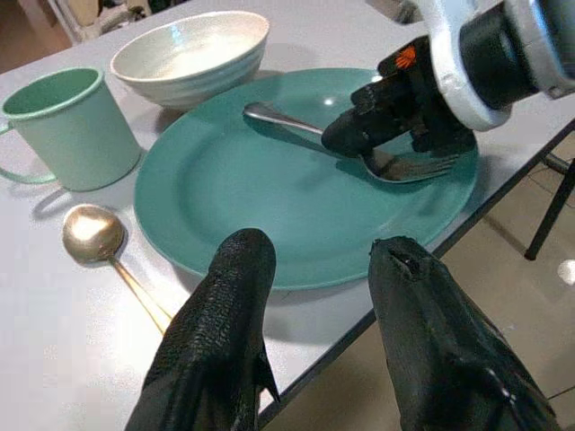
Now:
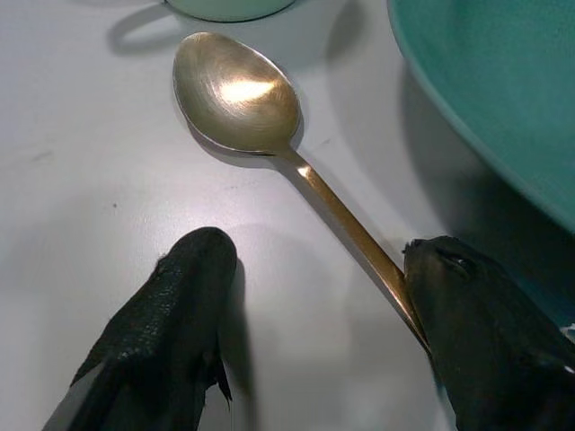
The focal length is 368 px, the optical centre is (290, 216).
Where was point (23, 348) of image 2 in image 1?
out of view
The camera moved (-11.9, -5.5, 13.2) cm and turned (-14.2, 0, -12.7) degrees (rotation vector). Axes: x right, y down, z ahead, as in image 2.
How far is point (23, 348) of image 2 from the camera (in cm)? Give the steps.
Match in image 1: out of view, so can't triangulate
Depth by eye ≈ 10.1 cm
